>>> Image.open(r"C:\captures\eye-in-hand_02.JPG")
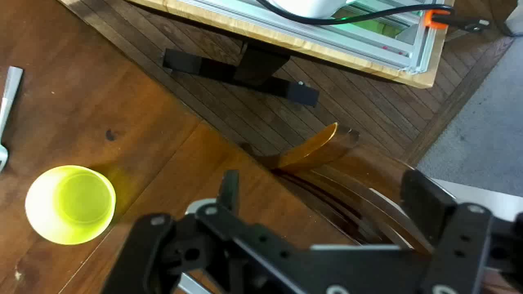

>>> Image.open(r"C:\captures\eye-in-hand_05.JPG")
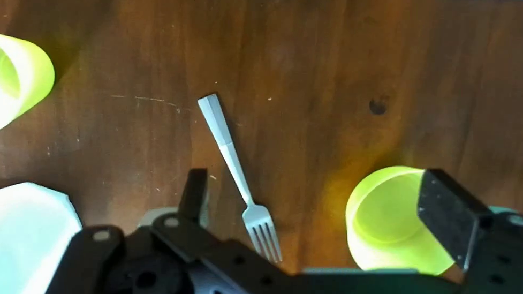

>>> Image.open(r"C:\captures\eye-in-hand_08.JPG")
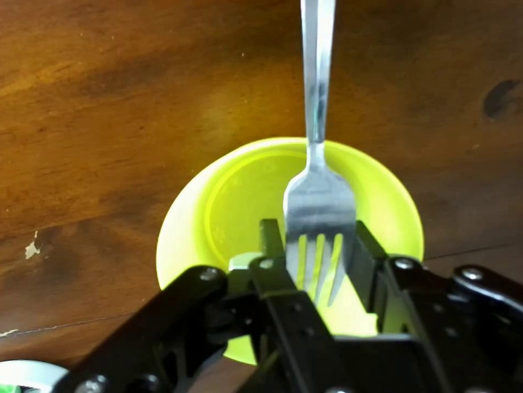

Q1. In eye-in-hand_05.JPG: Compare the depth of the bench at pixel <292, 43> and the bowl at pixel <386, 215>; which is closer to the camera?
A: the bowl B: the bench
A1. B: the bench

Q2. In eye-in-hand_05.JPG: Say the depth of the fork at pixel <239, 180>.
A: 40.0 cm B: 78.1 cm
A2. A: 40.0 cm

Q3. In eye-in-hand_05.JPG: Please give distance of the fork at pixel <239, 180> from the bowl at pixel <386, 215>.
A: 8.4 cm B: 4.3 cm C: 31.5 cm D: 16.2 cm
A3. D: 16.2 cm

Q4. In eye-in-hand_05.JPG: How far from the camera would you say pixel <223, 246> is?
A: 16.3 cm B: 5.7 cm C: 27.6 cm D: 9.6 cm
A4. D: 9.6 cm

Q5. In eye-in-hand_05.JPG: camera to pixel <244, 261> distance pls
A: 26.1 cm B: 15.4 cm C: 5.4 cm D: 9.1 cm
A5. D: 9.1 cm

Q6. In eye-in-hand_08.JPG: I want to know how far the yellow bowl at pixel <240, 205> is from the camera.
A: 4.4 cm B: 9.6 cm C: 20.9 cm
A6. C: 20.9 cm

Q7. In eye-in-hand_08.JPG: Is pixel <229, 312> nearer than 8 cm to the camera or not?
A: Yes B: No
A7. B: No

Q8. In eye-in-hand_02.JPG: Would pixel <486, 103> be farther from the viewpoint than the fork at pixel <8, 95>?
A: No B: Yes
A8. B: Yes

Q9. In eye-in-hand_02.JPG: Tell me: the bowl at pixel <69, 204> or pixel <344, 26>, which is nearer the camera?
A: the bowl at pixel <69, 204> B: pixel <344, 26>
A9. A: the bowl at pixel <69, 204>

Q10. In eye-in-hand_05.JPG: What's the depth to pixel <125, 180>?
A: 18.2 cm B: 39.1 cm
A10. B: 39.1 cm

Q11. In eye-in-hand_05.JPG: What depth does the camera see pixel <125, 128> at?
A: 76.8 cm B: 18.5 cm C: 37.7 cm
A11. C: 37.7 cm

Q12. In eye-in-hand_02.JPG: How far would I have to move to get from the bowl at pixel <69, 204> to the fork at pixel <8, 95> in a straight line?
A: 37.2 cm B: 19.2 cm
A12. B: 19.2 cm

